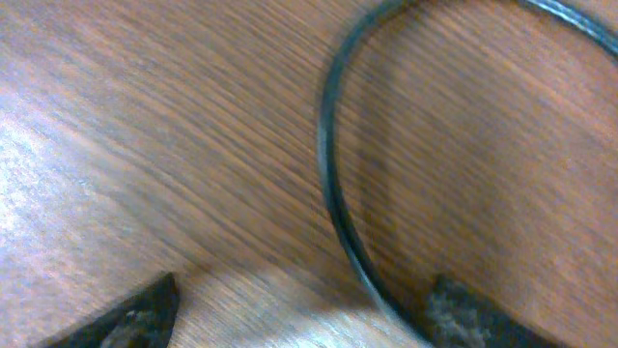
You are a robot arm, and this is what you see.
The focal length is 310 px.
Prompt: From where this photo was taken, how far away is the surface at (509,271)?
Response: 0.100 metres

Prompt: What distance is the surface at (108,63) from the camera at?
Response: 0.100 metres

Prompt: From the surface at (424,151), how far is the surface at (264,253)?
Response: 0.061 metres

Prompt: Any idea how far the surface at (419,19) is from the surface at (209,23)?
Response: 0.068 metres

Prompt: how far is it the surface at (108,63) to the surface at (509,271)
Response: 0.145 metres

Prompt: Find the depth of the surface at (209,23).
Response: 0.100 metres

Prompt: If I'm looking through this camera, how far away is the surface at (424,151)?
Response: 0.100 metres

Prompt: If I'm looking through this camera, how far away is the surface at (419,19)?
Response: 0.100 metres

